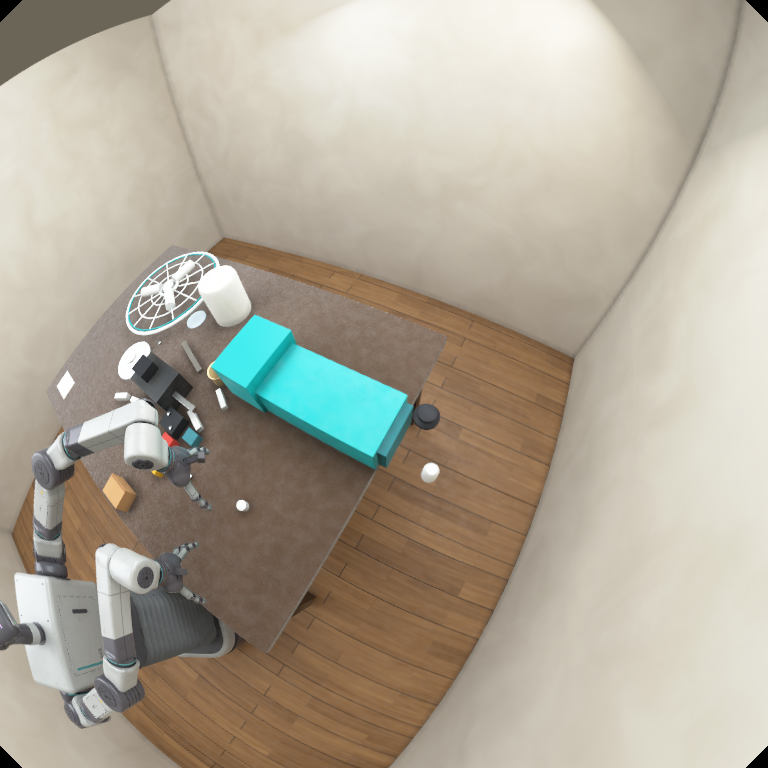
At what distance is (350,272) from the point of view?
252.3cm

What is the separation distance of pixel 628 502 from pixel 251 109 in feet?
9.708

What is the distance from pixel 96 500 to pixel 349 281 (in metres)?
2.665

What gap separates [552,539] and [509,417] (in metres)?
0.838

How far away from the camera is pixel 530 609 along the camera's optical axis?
98.2 centimetres

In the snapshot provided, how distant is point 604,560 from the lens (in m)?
0.728

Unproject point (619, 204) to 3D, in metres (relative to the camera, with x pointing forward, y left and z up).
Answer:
(1.083, -1.158, 0.883)

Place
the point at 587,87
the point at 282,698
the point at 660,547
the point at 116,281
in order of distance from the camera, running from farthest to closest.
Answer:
the point at 116,281
the point at 282,698
the point at 587,87
the point at 660,547

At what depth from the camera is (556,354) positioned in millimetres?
2082

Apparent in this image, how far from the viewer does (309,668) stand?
1158 millimetres

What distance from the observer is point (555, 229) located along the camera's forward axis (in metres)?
1.412

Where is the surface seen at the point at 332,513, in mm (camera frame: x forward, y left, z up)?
(917, 159, -399)

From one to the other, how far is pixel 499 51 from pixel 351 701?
3189 mm

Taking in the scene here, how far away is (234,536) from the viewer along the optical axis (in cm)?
87.1

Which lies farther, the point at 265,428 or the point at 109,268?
the point at 109,268

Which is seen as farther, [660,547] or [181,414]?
[181,414]

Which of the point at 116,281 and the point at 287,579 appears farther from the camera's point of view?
the point at 116,281

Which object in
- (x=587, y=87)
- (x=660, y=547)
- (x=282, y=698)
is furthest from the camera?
(x=282, y=698)

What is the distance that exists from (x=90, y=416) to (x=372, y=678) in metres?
1.934

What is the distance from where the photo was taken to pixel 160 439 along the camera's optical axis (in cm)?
50.9

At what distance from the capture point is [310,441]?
1.036 meters

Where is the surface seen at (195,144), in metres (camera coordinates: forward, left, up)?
(1.918, 1.688, 2.145)

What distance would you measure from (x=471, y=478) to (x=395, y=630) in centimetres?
93.4
